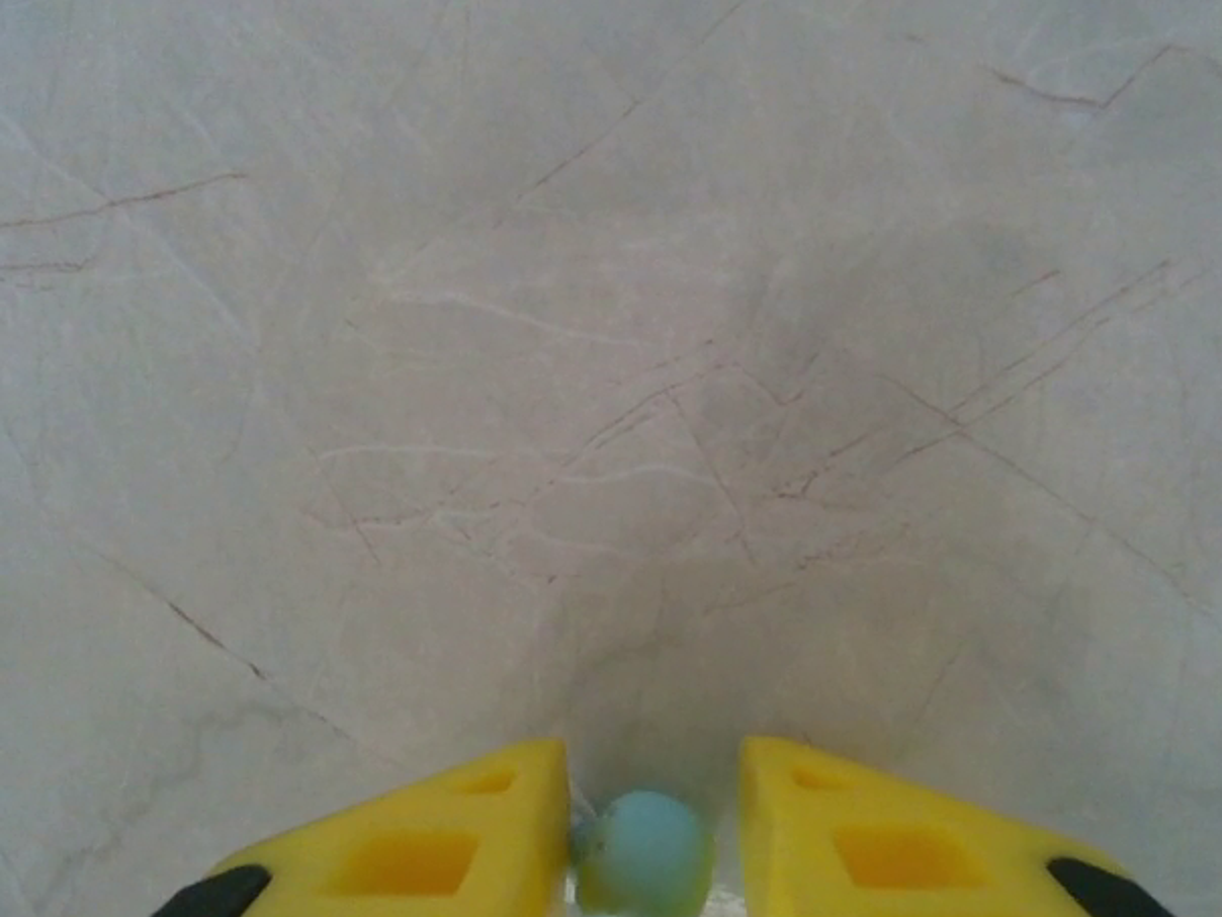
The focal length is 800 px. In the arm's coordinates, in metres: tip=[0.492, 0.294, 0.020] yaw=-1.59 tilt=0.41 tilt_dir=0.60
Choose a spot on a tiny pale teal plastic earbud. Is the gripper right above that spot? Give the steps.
Tiny pale teal plastic earbud: pixel (644, 853)
Going straight down, the gripper lands at: (650, 780)
Error right in the picture: about 0.000 m
Error up in the picture: about -0.007 m
Picture right, in the arm's axes = (cos(yaw), sin(yaw)) = (cos(-1.59), sin(-1.59)) = (-0.019, -1.000)
Picture up, in the arm's axes = (-sin(yaw), cos(yaw)) = (1.000, -0.019)
Move = error right * picture right + error up * picture up = 0.000 * (-0.019, -1.000) + (-0.007) * (1.000, -0.019) = (-0.007, 0.000) m
New position = tip + move = (0.492, 0.294) + (-0.007, 0.000) = (0.485, 0.294) m
Length of the move = sqrt((-0.007)^2 + 0.000^2) = 0.007 m
Lined up (within 0.02 m)? 0.007 < 0.02, so yes
